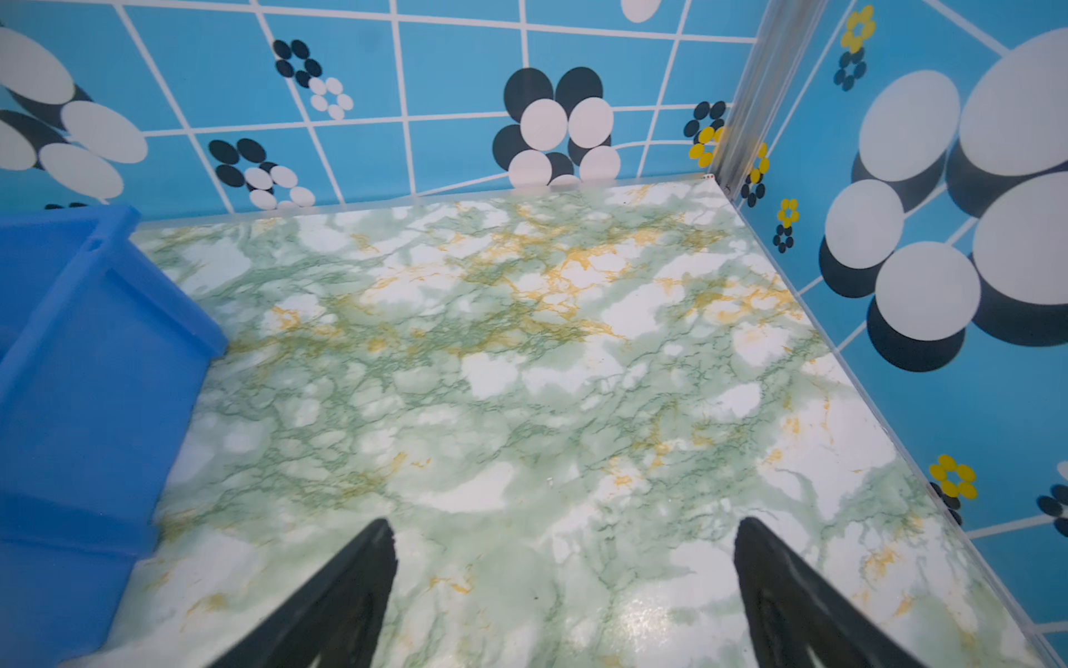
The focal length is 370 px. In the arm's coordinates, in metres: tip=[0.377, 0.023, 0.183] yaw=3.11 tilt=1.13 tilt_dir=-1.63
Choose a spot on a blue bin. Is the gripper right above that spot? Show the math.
Blue bin: at (109, 344)
Where the gripper would land: (532, 594)
Error right in the image: about -0.242 m
Error up in the image: about 0.104 m
Image right, in the arm's axes = (cos(yaw), sin(yaw)) = (cos(3.11), sin(3.11)) = (-1.000, 0.032)
Image up, in the arm's axes = (-sin(yaw), cos(yaw)) = (-0.032, -1.000)
Move = error right * image right + error up * image up = -0.242 * (-1.000, 0.032) + 0.104 * (-0.032, -1.000) = (0.239, -0.112) m
Goal = tip + move = (0.377, 0.023) + (0.239, -0.112) = (0.616, -0.089) m
Distance to move = sqrt(0.239^2 + (-0.112)^2) = 0.264 m
Lined up (within 0.02 m)? 0.264 >= 0.02, so no
